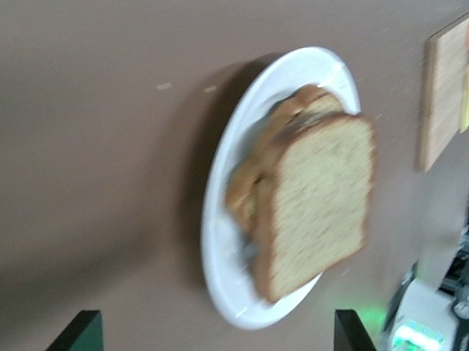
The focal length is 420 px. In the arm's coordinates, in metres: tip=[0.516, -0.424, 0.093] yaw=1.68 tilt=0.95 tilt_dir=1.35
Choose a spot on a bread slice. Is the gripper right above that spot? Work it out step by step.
Bread slice: at (319, 162)
Spot straight below the gripper: (76, 245)
Offset right in the image: about 0.150 m
Offset up in the image: about 0.013 m
Image right, in the arm's axes = (cos(yaw), sin(yaw)) = (cos(1.68), sin(1.68)) = (-0.109, 0.994)
Image up, in the arm's axes = (-sin(yaw), cos(yaw)) = (-0.994, -0.109)
Move = offset right * image right + offset up * image up = 0.150 * (-0.109, 0.994) + 0.013 * (-0.994, -0.109) = (-0.029, 0.148) m
Goal = tip + move = (0.516, -0.424) + (-0.029, 0.148) = (0.487, -0.276) m
Length of the move = sqrt((-0.029)^2 + 0.148^2) = 0.151 m
Lined up (within 0.02 m)? 0.151 >= 0.02, so no
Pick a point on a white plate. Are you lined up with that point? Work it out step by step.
White plate: at (303, 67)
Spot straight below the gripper: (76, 245)
Offset right in the image: about 0.184 m
Offset up in the image: about 0.071 m
Image right, in the arm's axes = (cos(yaw), sin(yaw)) = (cos(1.68), sin(1.68)) = (-0.109, 0.994)
Image up, in the arm's axes = (-sin(yaw), cos(yaw)) = (-0.994, -0.109)
Move = offset right * image right + offset up * image up = 0.184 * (-0.109, 0.994) + 0.071 * (-0.994, -0.109) = (-0.091, 0.175) m
Goal = tip + move = (0.516, -0.424) + (-0.091, 0.175) = (0.425, -0.249) m
Length of the move = sqrt((-0.091)^2 + 0.175^2) = 0.197 m
Lined up (within 0.02 m)? 0.197 >= 0.02, so no
